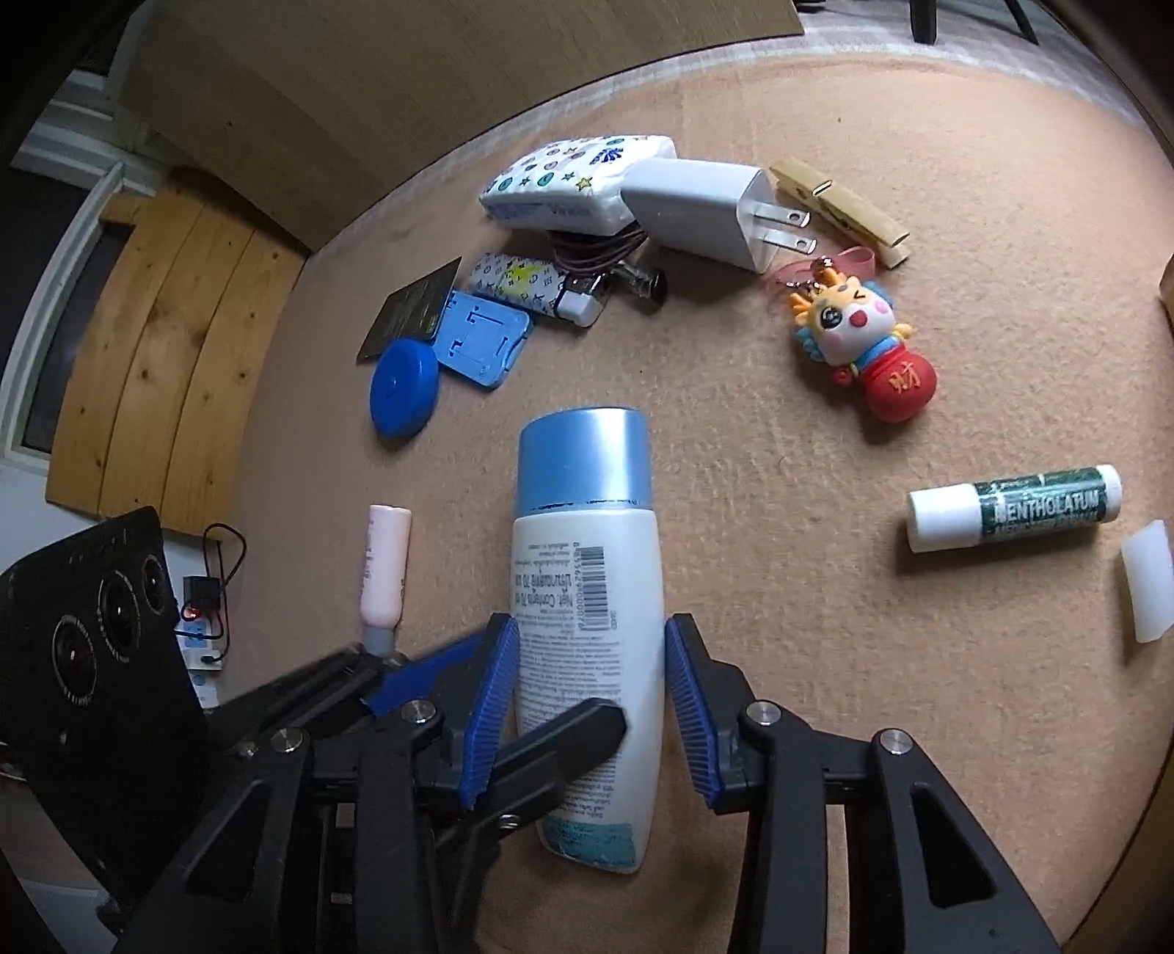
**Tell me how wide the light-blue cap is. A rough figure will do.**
roughly 4 centimetres

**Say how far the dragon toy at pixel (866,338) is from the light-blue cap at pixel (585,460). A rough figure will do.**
roughly 8 centimetres

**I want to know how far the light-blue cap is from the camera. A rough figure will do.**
roughly 12 centimetres

